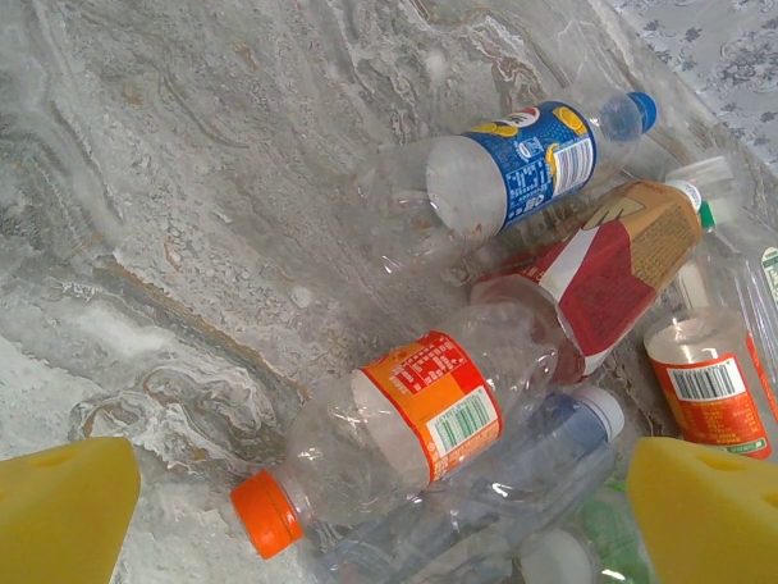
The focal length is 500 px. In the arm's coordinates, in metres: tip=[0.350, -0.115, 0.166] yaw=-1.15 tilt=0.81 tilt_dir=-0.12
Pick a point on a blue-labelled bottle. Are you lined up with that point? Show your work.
Blue-labelled bottle: at (509, 174)
Where the gripper would land if it went straight down: (222, 423)
Error right in the picture ≈ 0.115 m
Error up in the picture ≈ 0.116 m
Picture right, in the arm's axes = (cos(yaw), sin(yaw)) = (cos(-1.15), sin(-1.15)) = (0.408, -0.913)
Picture up, in the arm's axes = (-sin(yaw), cos(yaw)) = (0.913, 0.408)
Move = error right × picture right + error up × picture up = 0.115 × (0.408, -0.913) + 0.116 × (0.913, 0.408) = (0.153, -0.058) m
Target = tip + move = (0.350, -0.115) + (0.153, -0.058) = (0.503, -0.173) m
Distance to move = √(0.153² + (-0.058)²) = 0.164 m
Lined up (within 0.02 m)? 0.164 ≥ 0.02, so no
